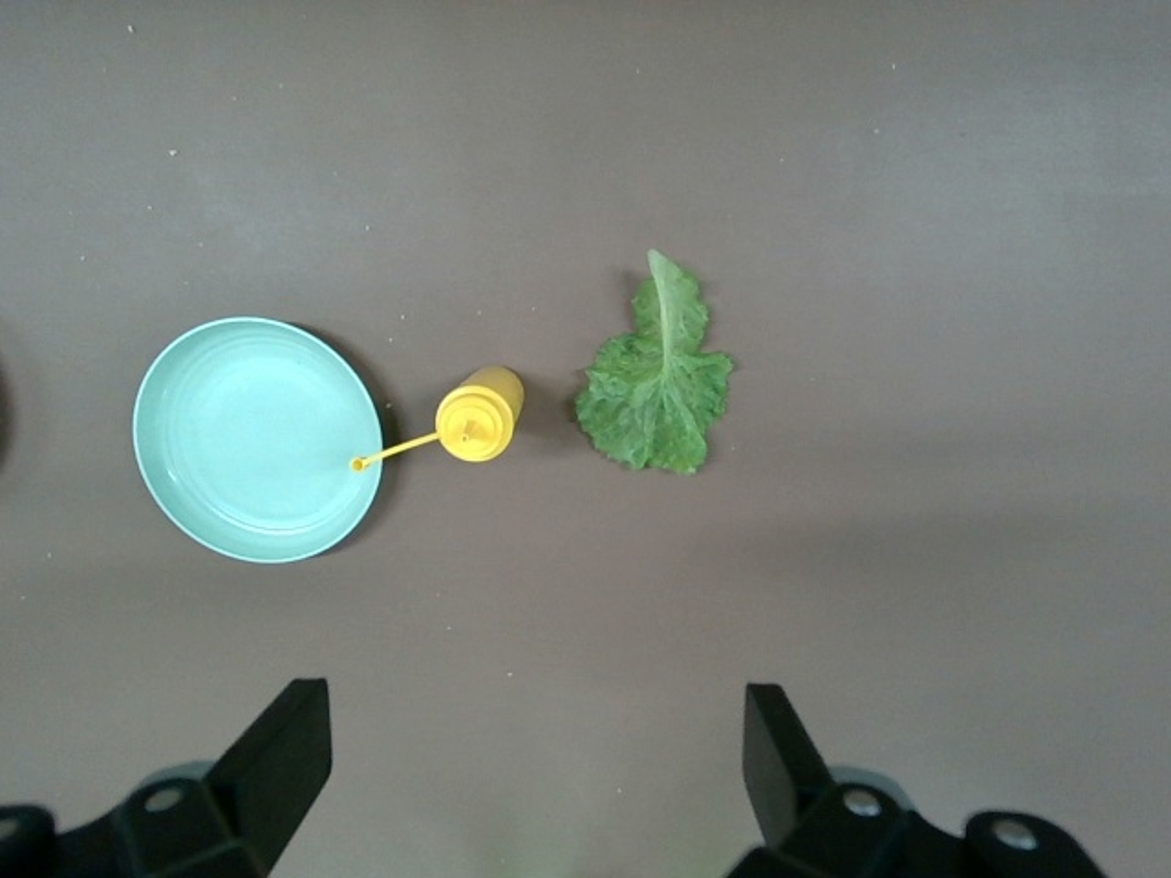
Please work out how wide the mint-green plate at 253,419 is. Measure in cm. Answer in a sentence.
The width of the mint-green plate at 253,419 is 19.7 cm.
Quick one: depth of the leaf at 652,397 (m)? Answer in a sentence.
The leaf at 652,397 has a depth from the camera of 0.549 m.
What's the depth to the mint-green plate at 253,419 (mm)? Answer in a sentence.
The camera sees the mint-green plate at 253,419 at a depth of 572 mm.
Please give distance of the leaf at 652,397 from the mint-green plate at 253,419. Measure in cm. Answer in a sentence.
The distance separating the leaf at 652,397 and the mint-green plate at 253,419 is roughly 32.2 cm.
